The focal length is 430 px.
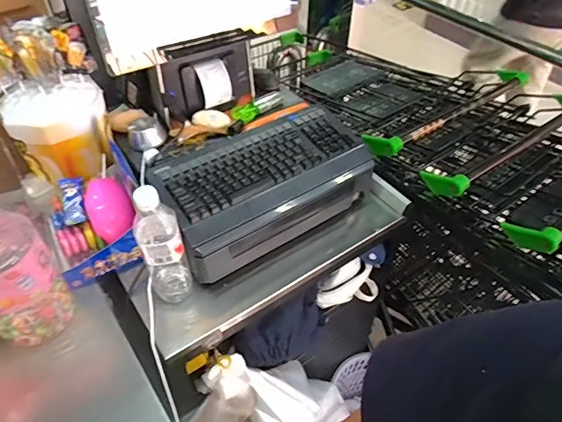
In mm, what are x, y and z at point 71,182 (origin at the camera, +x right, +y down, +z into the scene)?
(-378, -51, 783)

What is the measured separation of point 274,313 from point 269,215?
18.8 cm

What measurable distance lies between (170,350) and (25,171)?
43.1 centimetres

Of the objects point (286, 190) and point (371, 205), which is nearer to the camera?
point (286, 190)

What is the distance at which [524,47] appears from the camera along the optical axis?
118.5 centimetres

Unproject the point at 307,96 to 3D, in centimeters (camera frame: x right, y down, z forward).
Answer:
(7.8, -33.8, 126.9)

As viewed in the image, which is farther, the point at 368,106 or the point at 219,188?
the point at 368,106

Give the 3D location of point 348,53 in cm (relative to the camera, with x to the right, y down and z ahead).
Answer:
(24.6, -57.4, 157.3)

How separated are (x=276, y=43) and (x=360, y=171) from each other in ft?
3.24

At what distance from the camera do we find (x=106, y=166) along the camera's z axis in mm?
817

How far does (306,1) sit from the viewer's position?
180.4 cm

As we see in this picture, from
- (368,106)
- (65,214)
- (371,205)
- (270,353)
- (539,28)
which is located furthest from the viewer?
(539,28)

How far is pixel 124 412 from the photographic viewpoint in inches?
24.11

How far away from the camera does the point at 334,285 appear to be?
94.5 centimetres

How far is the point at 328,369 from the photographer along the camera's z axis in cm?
110.6

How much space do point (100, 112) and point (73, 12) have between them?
0.675 feet

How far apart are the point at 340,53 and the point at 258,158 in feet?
3.16

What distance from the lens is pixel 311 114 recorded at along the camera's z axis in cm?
90.1

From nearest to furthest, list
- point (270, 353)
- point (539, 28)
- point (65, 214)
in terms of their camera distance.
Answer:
point (65, 214) < point (270, 353) < point (539, 28)

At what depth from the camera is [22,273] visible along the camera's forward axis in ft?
1.95

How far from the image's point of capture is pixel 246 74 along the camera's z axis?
914mm

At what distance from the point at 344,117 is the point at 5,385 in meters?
0.95

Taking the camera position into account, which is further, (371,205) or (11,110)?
(371,205)
